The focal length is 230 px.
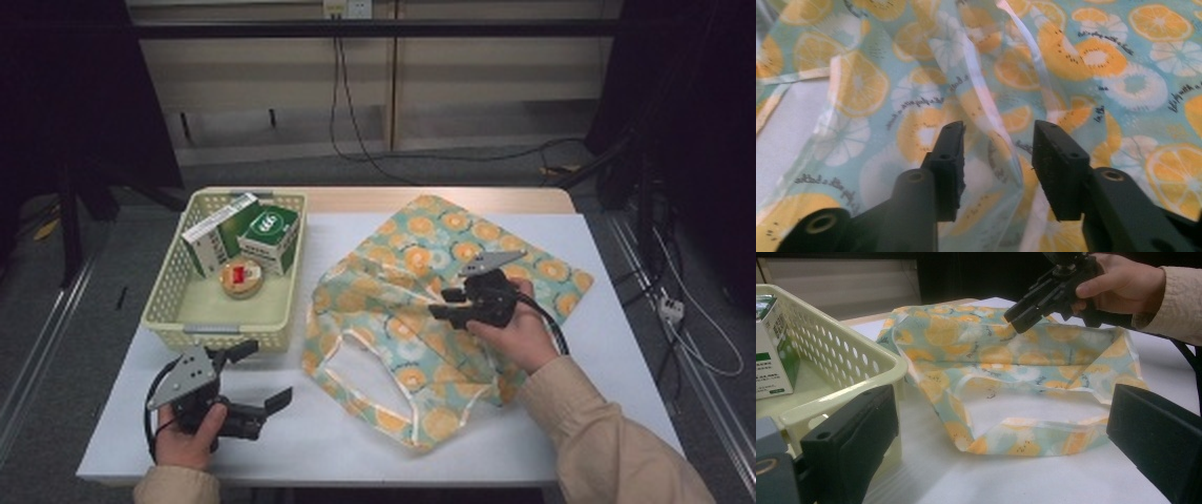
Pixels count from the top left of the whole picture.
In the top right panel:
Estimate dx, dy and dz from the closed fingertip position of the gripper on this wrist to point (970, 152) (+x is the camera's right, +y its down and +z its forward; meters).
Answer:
(-0.013, 0.008, 0.027)

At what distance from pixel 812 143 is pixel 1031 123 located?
0.154 metres

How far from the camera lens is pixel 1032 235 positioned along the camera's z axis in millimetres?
103

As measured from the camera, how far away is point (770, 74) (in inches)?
7.71

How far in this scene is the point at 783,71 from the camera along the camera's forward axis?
19.7 centimetres

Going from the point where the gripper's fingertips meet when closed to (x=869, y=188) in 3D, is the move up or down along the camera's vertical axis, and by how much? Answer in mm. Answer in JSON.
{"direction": "down", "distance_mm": 30}

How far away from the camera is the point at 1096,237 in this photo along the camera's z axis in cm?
6.2

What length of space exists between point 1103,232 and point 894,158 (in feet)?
0.413

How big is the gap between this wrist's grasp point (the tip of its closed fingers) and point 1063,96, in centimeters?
7.7

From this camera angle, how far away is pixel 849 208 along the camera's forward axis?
4.90 inches

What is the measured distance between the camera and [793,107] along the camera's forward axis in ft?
0.598

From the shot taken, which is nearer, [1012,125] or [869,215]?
[869,215]

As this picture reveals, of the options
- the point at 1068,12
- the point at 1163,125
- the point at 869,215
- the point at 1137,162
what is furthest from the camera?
the point at 1068,12

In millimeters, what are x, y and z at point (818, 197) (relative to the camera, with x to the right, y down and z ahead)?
(-96, 42, 136)

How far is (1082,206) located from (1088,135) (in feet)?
0.269

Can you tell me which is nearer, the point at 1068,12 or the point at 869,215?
the point at 869,215

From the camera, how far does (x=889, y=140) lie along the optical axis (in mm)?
156

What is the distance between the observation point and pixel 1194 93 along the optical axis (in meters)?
0.166

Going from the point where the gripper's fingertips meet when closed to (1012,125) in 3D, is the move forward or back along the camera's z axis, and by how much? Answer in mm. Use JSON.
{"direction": "forward", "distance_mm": 42}

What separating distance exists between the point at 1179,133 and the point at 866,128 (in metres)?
0.213

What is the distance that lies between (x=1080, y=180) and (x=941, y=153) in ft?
0.153

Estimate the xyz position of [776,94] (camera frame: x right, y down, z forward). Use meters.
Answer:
(-0.169, -0.027, 0.190)

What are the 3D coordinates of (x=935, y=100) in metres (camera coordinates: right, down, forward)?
(-0.032, -0.020, 0.173)

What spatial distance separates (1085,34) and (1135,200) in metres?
0.186

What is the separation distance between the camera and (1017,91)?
0.541 ft

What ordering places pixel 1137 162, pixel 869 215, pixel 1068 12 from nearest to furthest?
1. pixel 869 215
2. pixel 1137 162
3. pixel 1068 12

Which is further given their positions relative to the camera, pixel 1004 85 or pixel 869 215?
pixel 1004 85
